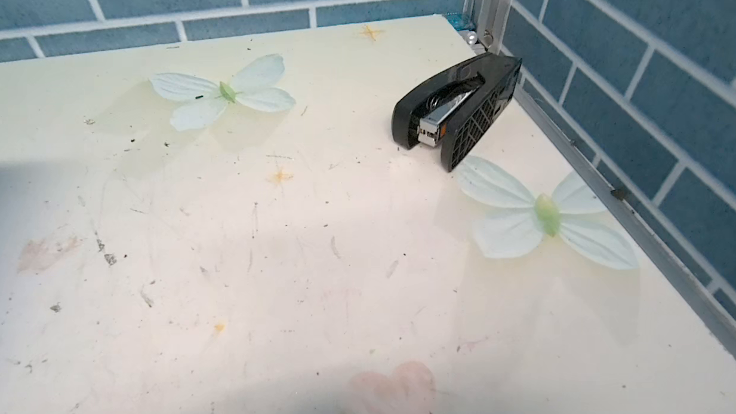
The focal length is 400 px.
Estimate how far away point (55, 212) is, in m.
0.230
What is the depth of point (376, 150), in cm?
27.0
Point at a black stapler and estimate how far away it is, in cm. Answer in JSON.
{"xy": [445, 115], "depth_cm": 26.3}
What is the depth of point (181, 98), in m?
0.301
